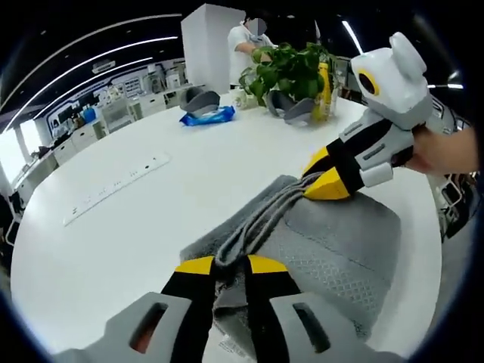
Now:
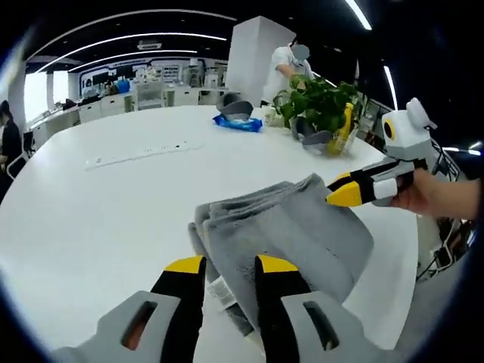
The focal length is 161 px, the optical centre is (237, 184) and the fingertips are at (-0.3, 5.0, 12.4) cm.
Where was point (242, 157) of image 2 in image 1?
[220, 157]
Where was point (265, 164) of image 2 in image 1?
[249, 157]
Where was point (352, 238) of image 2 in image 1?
[370, 231]
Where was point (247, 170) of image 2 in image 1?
[230, 172]
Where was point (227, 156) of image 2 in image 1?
[203, 161]
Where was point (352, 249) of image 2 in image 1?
[373, 244]
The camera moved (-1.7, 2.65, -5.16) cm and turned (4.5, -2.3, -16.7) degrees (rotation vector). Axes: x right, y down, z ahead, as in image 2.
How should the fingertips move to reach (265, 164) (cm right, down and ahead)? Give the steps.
Same point in image 1: (249, 157)
Lens distortion: small
Corrected for the turn = (249, 157) rotated by (-4.5, 2.3, 16.7) degrees = (261, 175)
Shift in y = 175 - 164 = 11 px
Pixels from centre = 175 - 184 = -9 px
Depth = (focal length × move down - pixels from centre × move ahead) / shift = (161 × 2.65 - (-9) × (-5.16)) / 11 = (426.65 - 46.44) / 11 = 380.21 / 11 = 34.6 cm
Right of the camera ≈ 6.3 cm
Down from the camera ≈ -4.3 cm
Offset = (right, down, depth) - fingertips = (6.3, -4.3, 34.6) - (-0.3, 5.0, 12.4) = (6.6, -9.3, 22.2) cm
Would the fingertips close on that exact spot? no
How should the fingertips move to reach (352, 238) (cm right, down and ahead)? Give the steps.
Same point in image 1: (370, 231)
Lens distortion: too large to triangulate
Depth by eye ≈ 14.7 cm
Right of the camera ≈ 13.7 cm
Down from the camera ≈ 6.5 cm
Offset = (right, down, depth) - fingertips = (13.7, 6.5, 14.7) - (-0.3, 5.0, 12.4) = (14.0, 1.5, 2.3) cm
Would the fingertips close on that exact spot? no
